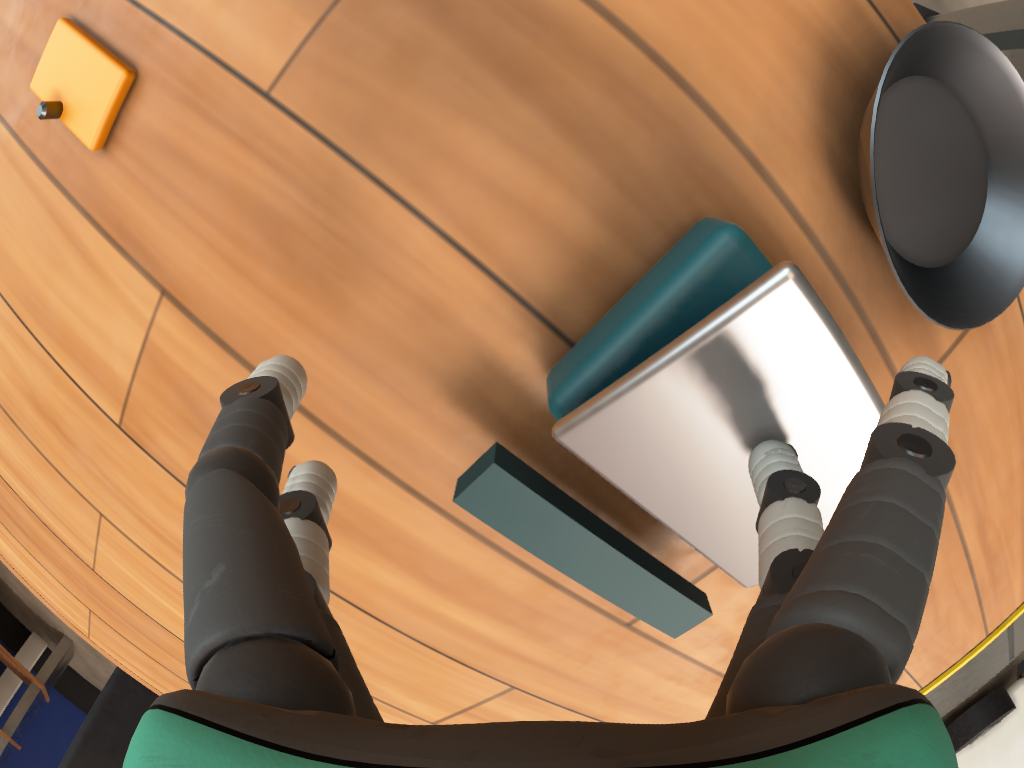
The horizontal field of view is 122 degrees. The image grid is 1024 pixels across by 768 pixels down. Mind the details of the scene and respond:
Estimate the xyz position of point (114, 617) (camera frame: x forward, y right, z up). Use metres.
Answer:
(0.339, -0.415, -0.244)

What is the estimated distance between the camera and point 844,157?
0.158m

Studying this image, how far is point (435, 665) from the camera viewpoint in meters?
0.306

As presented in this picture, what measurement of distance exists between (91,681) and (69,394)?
15.068 ft

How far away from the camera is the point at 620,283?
18.9 cm

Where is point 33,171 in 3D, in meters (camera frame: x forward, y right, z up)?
(0.163, -0.284, 0.126)

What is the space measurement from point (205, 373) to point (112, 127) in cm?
14.2

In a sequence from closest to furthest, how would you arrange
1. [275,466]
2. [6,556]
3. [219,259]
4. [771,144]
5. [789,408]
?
[275,466] < [789,408] < [771,144] < [219,259] < [6,556]

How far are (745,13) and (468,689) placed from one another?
44.5 cm

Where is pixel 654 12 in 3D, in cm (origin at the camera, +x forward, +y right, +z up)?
(14.1, 5.5, 14.3)

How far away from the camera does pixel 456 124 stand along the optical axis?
0.541ft

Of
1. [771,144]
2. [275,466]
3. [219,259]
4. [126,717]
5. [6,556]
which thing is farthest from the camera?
[126,717]

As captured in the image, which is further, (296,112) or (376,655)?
(376,655)

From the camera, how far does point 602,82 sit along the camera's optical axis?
0.511 ft

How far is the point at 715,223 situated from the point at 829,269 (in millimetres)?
74

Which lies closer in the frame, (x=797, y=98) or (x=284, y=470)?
(x=797, y=98)

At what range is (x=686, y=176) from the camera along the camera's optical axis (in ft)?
0.555

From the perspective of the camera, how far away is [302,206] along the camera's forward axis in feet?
0.588

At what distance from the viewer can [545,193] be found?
0.575 feet

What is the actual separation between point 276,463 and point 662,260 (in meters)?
0.149

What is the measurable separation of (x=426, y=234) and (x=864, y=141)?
18.5 centimetres

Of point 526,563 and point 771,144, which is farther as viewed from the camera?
point 526,563

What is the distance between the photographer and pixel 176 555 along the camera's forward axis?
0.278 meters
